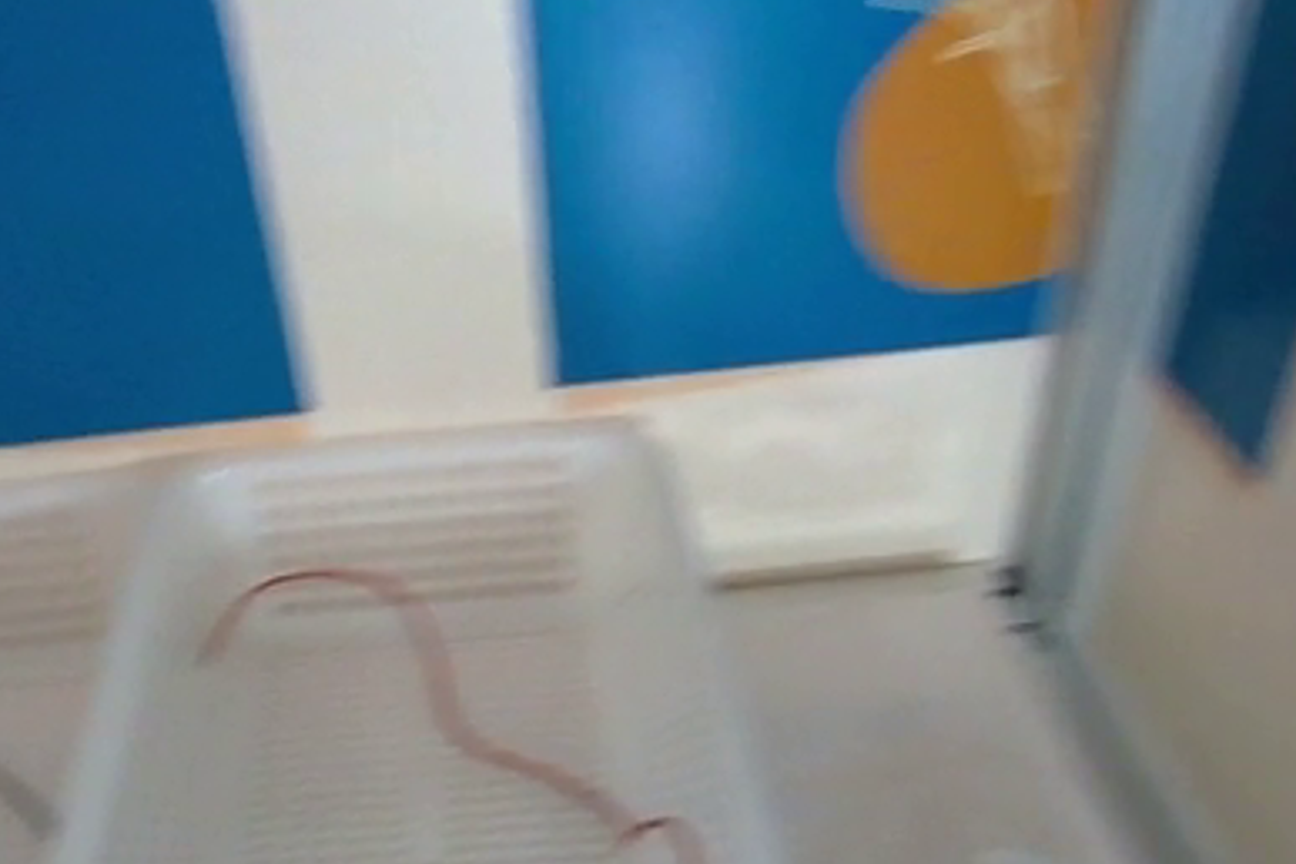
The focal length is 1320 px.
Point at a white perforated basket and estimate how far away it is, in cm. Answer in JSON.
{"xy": [296, 835], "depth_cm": 61.6}
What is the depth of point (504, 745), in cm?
64.7
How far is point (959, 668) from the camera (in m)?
0.675
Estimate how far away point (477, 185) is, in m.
0.610
